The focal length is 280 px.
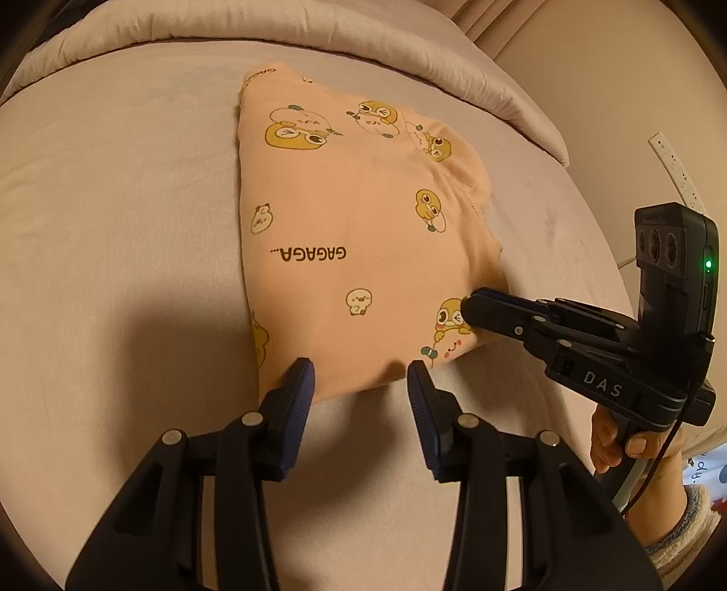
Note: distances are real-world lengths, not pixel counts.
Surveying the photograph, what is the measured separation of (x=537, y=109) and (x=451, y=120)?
1.423 feet

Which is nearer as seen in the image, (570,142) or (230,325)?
(230,325)

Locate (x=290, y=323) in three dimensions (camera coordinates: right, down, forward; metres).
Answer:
(-0.027, 0.007, 0.103)

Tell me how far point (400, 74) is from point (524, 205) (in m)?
0.241

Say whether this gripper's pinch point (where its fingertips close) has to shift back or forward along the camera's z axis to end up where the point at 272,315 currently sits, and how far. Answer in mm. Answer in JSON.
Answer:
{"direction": "back", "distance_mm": 29}

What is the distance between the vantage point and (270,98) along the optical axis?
0.127 meters

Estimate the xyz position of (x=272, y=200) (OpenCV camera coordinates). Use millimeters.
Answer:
(-37, -43, 108)

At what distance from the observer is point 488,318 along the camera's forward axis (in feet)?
0.456

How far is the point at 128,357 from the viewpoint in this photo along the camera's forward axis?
0.279 ft

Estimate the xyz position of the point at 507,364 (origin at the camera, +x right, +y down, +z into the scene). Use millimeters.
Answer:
(100, 42, 175)

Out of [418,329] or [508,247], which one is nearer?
[418,329]

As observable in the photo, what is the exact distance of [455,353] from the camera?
0.146m

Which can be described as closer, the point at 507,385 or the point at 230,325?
the point at 230,325

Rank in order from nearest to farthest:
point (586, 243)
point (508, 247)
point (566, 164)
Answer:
1. point (508, 247)
2. point (586, 243)
3. point (566, 164)

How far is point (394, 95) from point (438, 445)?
0.327 metres

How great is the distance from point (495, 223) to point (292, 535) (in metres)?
0.274

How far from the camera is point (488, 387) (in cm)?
16.0

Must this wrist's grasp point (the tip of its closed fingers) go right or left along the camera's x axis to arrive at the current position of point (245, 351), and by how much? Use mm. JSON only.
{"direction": "left", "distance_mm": 49}

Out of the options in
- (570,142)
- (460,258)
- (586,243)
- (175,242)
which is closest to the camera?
(175,242)

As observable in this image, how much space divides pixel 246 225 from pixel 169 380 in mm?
73

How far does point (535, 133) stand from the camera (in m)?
0.454

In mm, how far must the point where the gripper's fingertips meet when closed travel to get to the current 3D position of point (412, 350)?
27

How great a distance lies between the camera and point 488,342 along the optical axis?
0.159m

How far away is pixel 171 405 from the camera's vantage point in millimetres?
88

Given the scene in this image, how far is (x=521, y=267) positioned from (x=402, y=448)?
7.74 inches

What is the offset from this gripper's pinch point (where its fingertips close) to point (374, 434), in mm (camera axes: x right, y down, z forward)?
(6, 24, -12)

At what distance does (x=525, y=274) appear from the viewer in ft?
0.757
